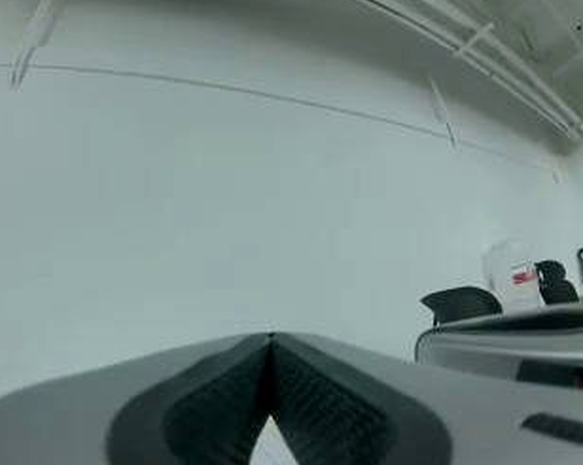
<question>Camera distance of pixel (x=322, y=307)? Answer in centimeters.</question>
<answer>Maybe 106.9 centimeters.</answer>
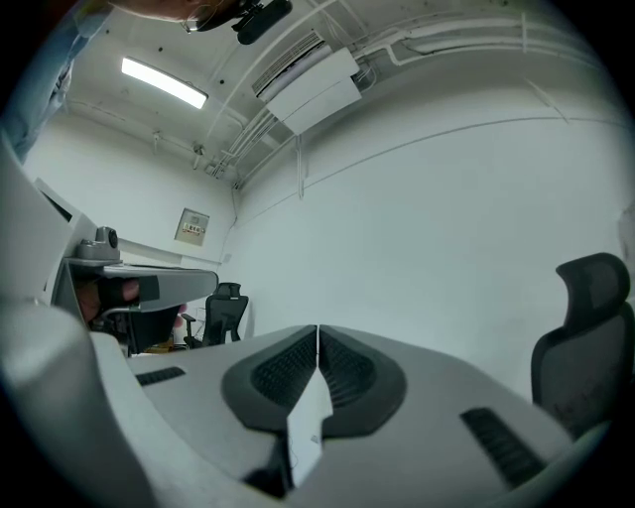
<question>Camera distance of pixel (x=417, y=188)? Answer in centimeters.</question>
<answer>Maybe 57.1 centimeters.</answer>
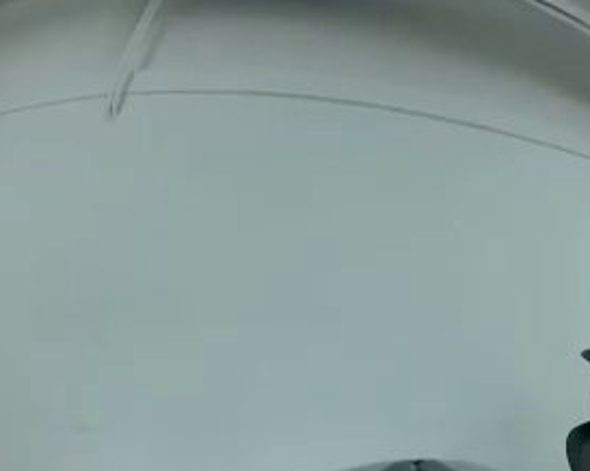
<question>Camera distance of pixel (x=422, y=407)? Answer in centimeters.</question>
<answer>Maybe 79.2 centimeters.</answer>
